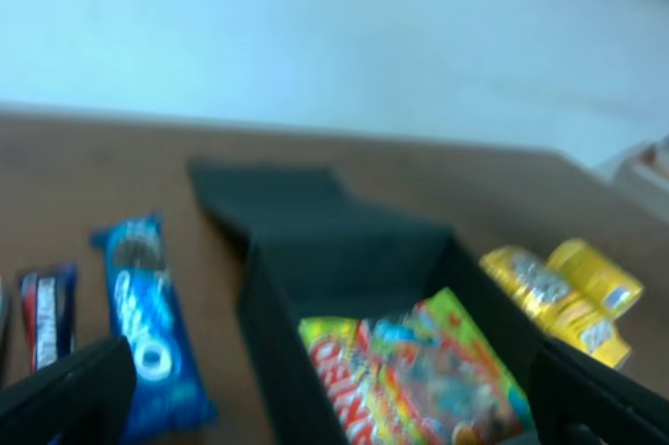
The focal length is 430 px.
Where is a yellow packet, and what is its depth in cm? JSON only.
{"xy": [599, 280], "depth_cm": 48.0}
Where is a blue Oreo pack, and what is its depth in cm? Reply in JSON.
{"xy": [170, 405], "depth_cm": 24.5}
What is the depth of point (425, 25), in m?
0.692
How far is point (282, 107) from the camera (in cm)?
67.3
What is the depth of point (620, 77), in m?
0.984
